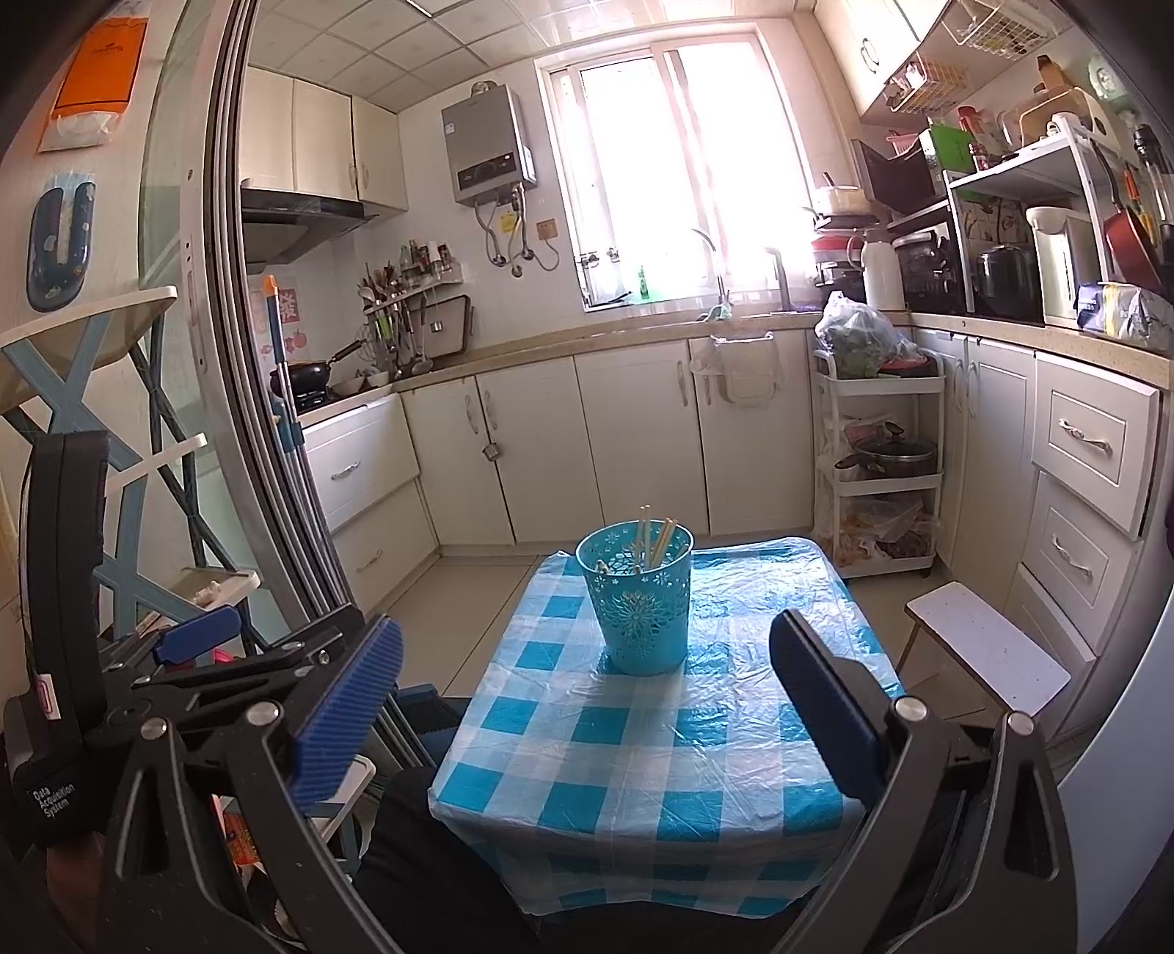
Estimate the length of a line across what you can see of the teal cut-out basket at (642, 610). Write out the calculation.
Physical size: about 18.9 cm
Opposite edges: (626, 673), (636, 521)
Apparent size = sqrt((636 - 626)^2 + (673 - 521)^2) = 152 px
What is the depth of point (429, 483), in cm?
172.3
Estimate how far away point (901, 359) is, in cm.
92.1
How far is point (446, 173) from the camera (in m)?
1.696
